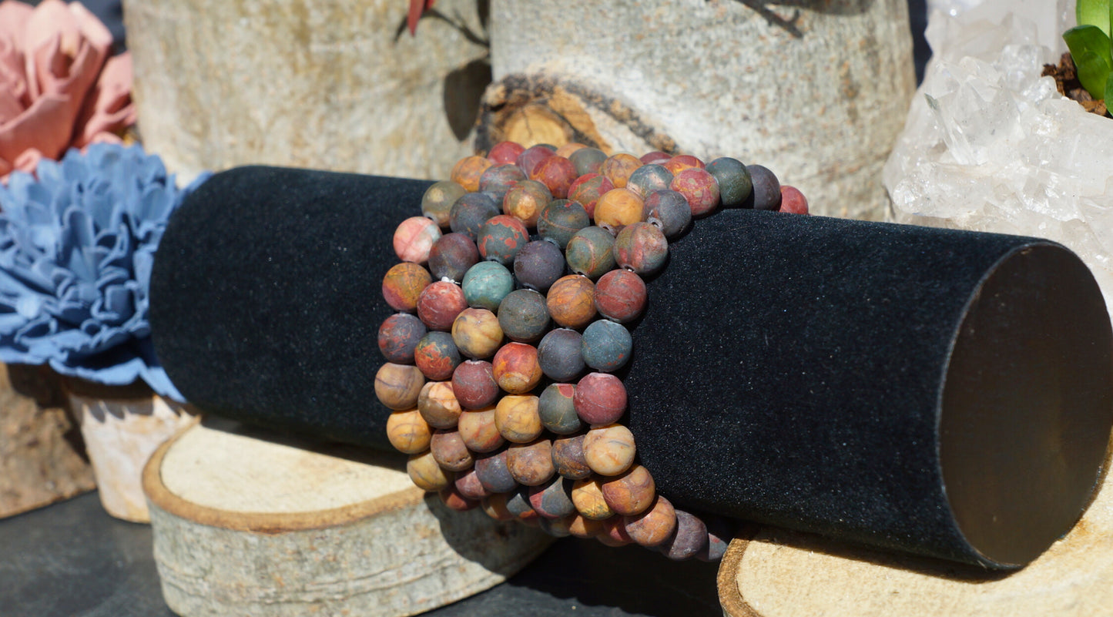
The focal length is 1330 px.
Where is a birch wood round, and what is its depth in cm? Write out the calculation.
Pixel: (314, 531)
Endpoints: (150, 508), (528, 561)
Size in pixels = sqrt((528 - 150)**2 + (561 - 508)**2) = 382 px
Real size ~ 6.8 cm
Distance from the camera = focal length * real size / size in pixels = 1330 * 6.8 / 382 = 23.7 cm
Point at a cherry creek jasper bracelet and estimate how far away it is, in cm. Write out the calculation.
Pixel: (485, 309)
Endpoints: (502, 519), (585, 149)
Size in pixels = sqrt((585 - 502)**2 + (519 - 149)**2) = 379 px
Real size ~ 5.8 cm
Distance from the camera = focal length * real size / size in pixels = 1330 * 5.8 / 379 = 20.4 cm
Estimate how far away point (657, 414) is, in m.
0.199
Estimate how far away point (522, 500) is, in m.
0.212
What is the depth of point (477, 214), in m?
0.208
